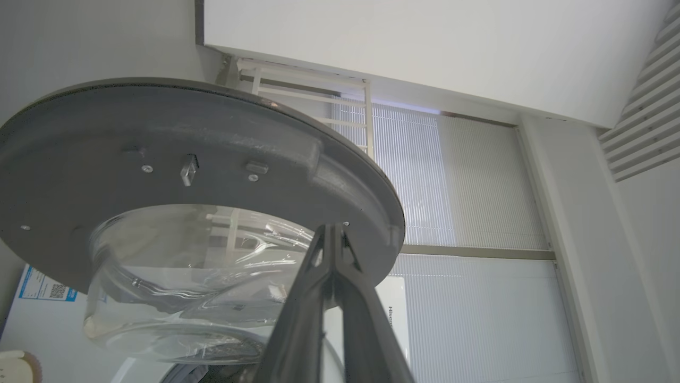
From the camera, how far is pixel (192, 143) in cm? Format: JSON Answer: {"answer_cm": 15}
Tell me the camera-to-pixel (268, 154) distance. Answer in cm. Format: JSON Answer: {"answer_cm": 16}
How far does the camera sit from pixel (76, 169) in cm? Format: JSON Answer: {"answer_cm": 15}
